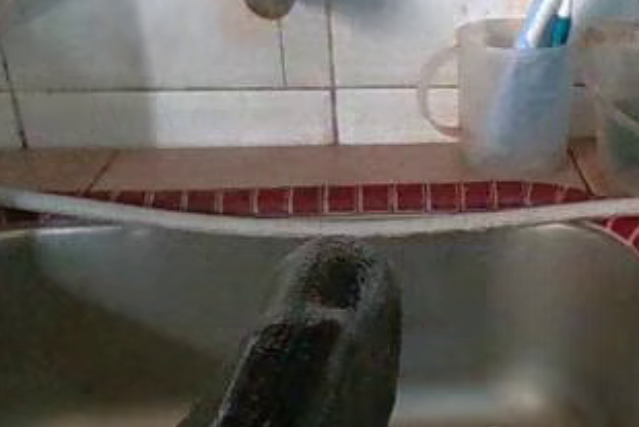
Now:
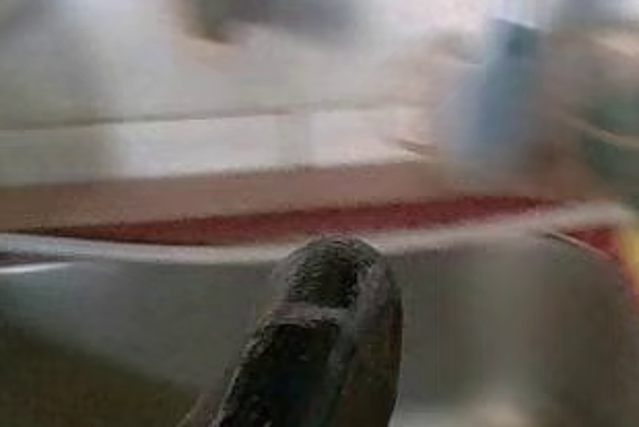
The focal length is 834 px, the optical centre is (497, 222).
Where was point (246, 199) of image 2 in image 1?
[279, 172]
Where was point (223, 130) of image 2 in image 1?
[259, 105]
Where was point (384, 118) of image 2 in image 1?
[417, 101]
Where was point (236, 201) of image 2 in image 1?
[269, 174]
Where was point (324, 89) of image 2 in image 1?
[360, 69]
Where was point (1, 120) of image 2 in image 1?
[42, 83]
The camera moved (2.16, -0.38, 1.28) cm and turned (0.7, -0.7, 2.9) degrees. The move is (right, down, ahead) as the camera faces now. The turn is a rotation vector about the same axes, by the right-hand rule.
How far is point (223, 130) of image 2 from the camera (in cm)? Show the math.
Match in image 1: (259, 105)
Lens distortion: small
Without the rotation = (259, 105) rotated by (-0.7, 0.7, -2.9) degrees = (265, 128)
Disparity in x = 265 − 223 = 42 px
Pixels from centre = 265 − 497 = -232 px
Depth = (focal length × move right − pixels from centre × move ahead) / disparity = (834 × 2.16 − (-232) × 1.28) / 42 = (1801.44 − (-296.96)) / 42 = 2098.4 / 42 = 50.0 cm
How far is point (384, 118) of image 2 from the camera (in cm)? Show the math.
Match in image 1: (417, 101)
Lens distortion: small
Without the rotation = (417, 101) rotated by (-0.7, 0.7, -2.9) degrees = (422, 115)
Disparity in x = 422 − 384 = 38 px
Pixels from centre = 422 − 497 = -75 px
Depth = (focal length × move right − pixels from centre × move ahead) / disparity = (834 × 2.16 − (-75) × 1.28) / 38 = (1801.44 − (-96)) / 38 = 1897.44 / 38 = 49.9 cm
